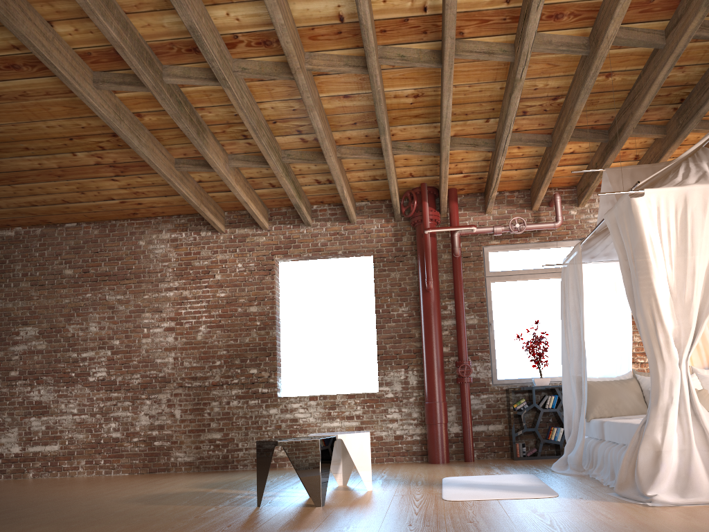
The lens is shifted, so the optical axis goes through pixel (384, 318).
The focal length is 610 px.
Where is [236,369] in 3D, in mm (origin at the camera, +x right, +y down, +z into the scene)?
(-1907, 652, 7855)

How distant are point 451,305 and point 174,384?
12.1 feet

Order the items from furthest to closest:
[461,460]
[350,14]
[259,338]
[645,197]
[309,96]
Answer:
[259,338], [461,460], [309,96], [350,14], [645,197]

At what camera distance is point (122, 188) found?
7.27 meters

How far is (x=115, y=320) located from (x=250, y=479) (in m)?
3.16

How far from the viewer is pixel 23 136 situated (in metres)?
5.99

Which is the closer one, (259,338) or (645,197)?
(645,197)

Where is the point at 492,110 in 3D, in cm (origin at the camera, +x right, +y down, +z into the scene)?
(103, -201, 591)

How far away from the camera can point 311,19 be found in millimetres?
4520

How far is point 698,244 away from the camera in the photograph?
4112 millimetres

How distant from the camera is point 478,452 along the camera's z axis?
7471mm

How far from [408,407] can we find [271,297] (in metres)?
2.29

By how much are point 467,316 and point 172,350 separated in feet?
12.6

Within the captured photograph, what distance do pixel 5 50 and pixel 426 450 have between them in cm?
579

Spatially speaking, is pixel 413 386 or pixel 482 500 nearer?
pixel 482 500

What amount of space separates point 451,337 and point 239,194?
3079mm

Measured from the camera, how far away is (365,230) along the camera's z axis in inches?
314

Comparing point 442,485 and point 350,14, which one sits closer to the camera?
point 350,14

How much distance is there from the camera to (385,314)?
7.80m

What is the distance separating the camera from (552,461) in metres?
6.80

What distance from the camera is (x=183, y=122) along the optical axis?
211 inches

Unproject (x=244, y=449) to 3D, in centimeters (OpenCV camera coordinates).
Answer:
(-176, 164, 770)

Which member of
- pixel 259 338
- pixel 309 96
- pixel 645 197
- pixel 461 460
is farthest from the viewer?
pixel 259 338
